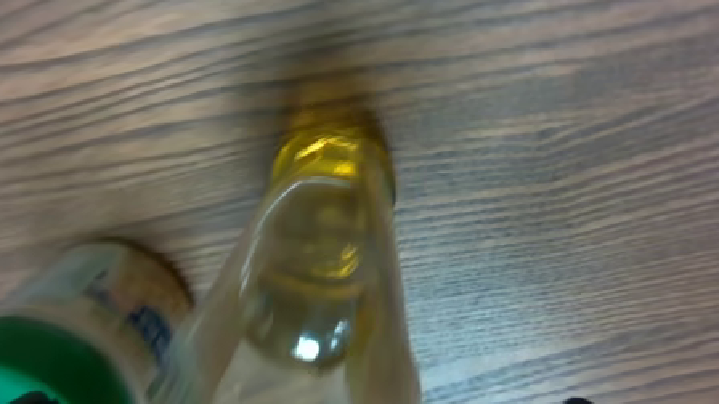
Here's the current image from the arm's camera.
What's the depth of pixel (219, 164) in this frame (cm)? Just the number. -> 19.4
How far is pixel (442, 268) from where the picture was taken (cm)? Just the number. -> 20.6
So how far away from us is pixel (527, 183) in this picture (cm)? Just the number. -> 19.4
